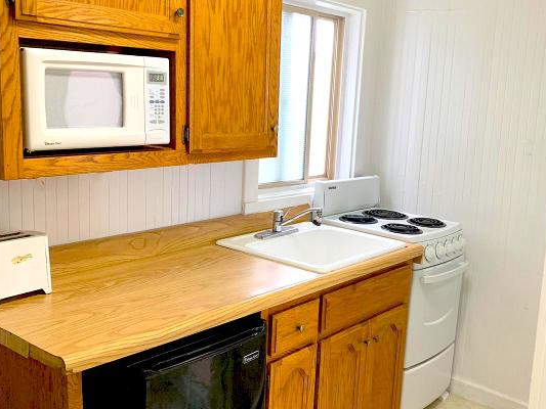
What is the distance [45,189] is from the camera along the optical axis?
2007 millimetres

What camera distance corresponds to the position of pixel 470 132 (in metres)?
3.13

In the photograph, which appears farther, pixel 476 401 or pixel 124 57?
pixel 476 401

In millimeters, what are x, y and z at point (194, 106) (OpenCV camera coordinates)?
(-266, -330, 2032)

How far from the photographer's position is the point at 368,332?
97.8 inches

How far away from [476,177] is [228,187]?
52.8 inches

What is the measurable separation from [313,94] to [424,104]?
0.61 meters

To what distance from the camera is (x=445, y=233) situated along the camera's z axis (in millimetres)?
2884

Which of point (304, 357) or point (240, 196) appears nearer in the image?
point (304, 357)

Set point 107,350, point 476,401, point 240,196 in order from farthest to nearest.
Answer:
1. point 476,401
2. point 240,196
3. point 107,350

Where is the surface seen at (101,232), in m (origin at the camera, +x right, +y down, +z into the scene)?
(-0.62, 0.10, 2.18)

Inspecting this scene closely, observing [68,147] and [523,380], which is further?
[523,380]

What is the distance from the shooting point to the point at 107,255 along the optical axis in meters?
2.14

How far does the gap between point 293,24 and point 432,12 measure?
2.52 ft

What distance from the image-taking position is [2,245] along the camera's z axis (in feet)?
5.44

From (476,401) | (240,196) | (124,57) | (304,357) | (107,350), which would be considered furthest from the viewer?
(476,401)

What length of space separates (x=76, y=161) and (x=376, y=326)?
1.43 meters

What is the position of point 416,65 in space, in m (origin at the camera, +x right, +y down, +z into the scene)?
(0.78, -0.75, 3.27)

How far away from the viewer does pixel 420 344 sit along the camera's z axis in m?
2.88

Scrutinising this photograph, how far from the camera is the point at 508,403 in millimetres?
3152

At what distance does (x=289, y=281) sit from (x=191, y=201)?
661 mm

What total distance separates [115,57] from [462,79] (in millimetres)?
1990

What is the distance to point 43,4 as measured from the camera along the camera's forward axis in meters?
1.56
